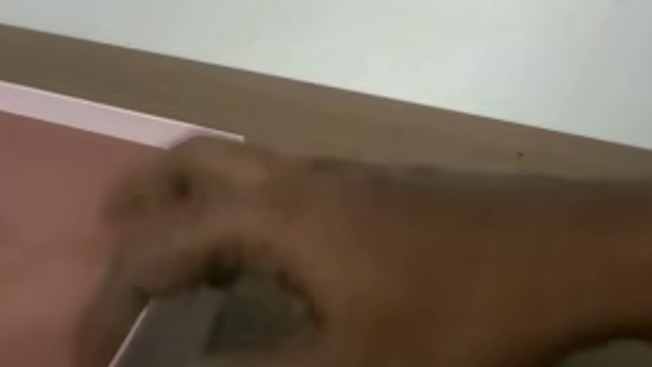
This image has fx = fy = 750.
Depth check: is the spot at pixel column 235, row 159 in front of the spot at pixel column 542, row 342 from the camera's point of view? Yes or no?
No.

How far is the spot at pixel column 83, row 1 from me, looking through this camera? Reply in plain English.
The estimated depth of the spot at pixel column 83, row 1 from the camera is 614 mm.

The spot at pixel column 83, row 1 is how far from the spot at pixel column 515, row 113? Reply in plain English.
The real-world distance between the spot at pixel column 515, row 113 and the spot at pixel column 83, row 1 is approximately 373 mm.

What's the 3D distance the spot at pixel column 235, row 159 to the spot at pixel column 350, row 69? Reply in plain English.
The spot at pixel column 235, row 159 and the spot at pixel column 350, row 69 sit about 414 mm from each other.

